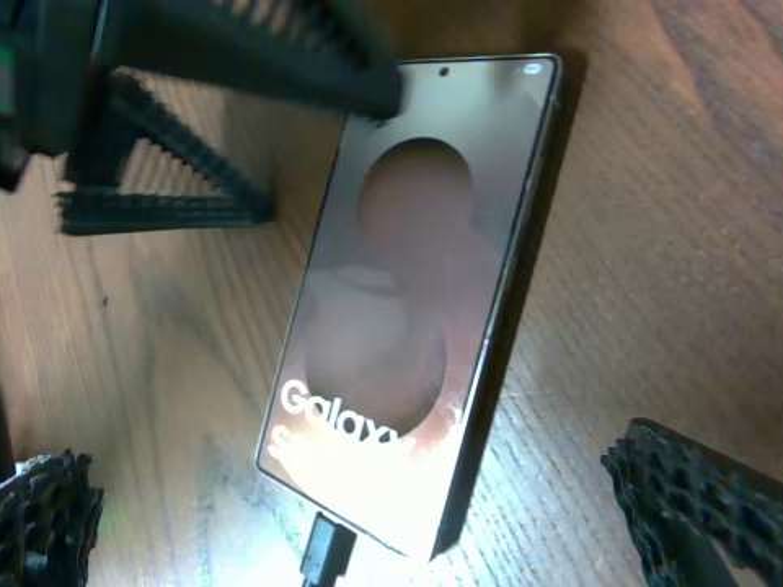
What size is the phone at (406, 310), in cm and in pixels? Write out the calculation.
True span ≈ 16.0 cm
Endpoints: (348, 524), (475, 59)
Apparent span = √((475 - 348)² + (524 - 59)²) = 482 px
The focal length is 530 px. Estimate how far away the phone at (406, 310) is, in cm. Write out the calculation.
Distance from the camera = focal length · true span / apparent span = 530 · 16.0 / 482 = 17.6 cm
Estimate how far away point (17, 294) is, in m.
0.34
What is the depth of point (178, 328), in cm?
25.1
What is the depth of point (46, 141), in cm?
13.2
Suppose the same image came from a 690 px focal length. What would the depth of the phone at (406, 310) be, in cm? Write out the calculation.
Distance from the camera = focal length · true span / apparent span = 690 · 16.0 / 482 = 22.9 cm
